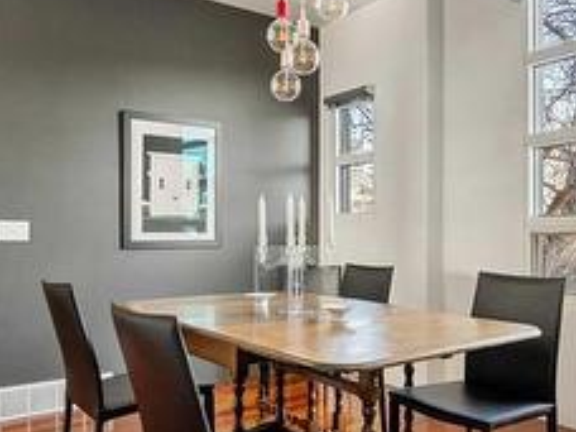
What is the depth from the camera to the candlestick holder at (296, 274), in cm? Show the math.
Opposite edges: (295, 244), (295, 313)
True size parallel to the image plane ≈ 27.0 cm
Size in the image = 313 − 244 = 69 px
Focal length ≈ 590 px
Distance from the camera = focal length × true size / size in the image = 590 × 27.0 / 69 = 230.9 cm
